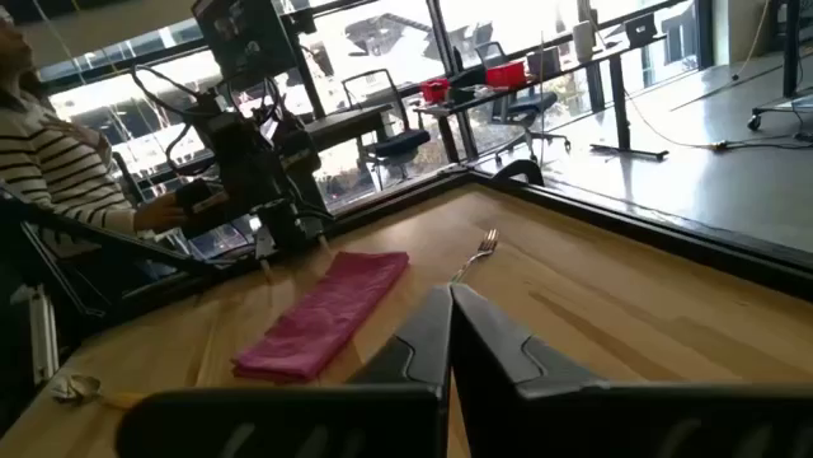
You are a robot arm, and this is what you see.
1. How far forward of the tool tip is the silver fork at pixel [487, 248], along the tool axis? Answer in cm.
41.0
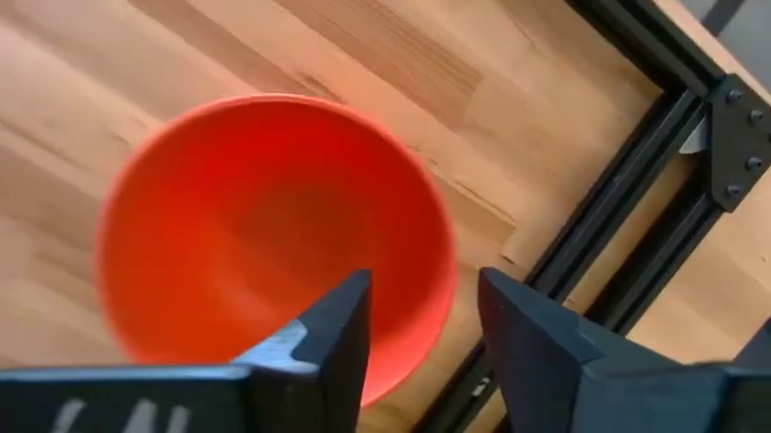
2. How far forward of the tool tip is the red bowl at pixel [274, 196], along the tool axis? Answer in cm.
11.6
